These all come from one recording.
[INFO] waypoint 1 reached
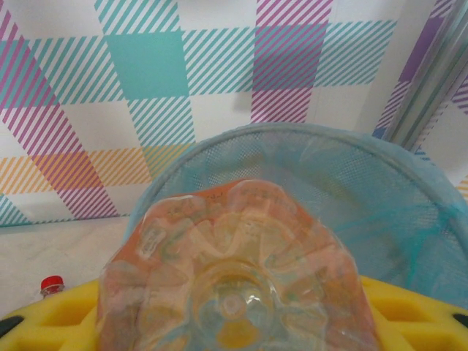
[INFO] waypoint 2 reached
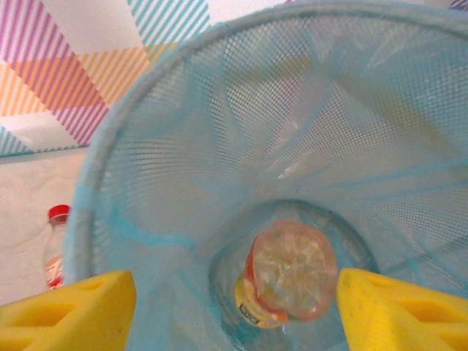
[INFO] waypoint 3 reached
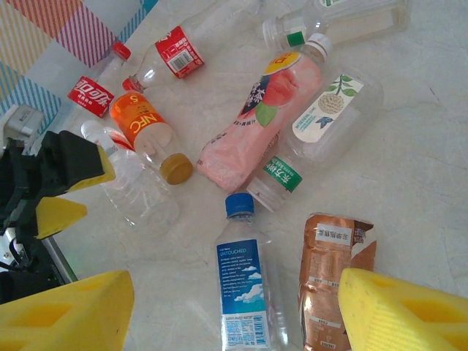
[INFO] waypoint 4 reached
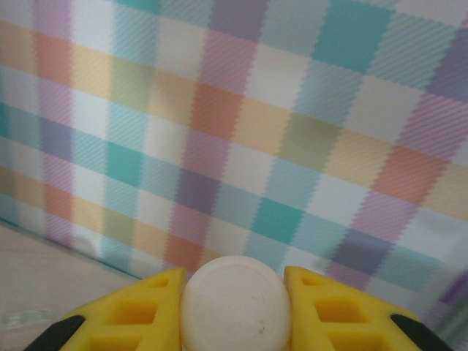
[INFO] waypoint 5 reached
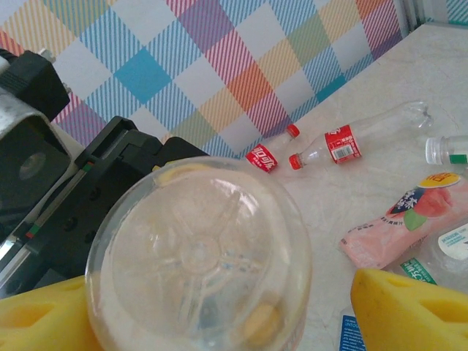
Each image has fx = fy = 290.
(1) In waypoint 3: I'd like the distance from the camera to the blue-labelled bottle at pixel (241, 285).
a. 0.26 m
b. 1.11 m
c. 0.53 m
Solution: a
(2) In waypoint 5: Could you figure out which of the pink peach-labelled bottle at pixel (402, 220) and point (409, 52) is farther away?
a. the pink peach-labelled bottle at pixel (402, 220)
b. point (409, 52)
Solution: b
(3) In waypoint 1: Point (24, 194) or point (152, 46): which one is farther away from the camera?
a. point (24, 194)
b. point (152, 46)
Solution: a
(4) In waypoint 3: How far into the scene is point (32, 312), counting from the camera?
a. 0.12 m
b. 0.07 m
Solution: b
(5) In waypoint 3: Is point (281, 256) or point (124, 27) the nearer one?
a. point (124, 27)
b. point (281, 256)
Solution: b
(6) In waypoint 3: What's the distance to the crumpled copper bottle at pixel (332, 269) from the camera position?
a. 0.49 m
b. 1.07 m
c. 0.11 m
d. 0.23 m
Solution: d
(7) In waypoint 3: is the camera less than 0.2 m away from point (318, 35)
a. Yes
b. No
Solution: b
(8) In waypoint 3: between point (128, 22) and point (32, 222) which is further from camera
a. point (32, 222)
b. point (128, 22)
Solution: b
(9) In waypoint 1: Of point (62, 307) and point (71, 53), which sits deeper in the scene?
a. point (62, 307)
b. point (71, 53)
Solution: b
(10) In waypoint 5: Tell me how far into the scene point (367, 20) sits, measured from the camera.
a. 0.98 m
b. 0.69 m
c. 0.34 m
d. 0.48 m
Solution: b
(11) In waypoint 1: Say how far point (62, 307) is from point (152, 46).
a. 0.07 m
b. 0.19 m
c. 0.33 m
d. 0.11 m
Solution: c
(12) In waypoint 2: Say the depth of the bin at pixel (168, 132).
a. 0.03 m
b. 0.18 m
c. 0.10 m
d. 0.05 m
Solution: b
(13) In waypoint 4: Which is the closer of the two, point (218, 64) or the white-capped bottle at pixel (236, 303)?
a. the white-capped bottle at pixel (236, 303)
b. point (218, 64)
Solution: a
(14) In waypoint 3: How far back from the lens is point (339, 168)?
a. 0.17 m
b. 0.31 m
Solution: b
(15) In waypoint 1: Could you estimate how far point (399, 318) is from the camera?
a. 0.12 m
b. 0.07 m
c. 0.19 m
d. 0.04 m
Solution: b
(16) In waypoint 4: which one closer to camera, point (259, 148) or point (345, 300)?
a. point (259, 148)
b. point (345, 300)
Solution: b
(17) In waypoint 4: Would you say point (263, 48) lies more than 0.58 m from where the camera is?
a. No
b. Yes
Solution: a
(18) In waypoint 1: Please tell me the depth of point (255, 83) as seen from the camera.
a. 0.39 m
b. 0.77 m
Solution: a
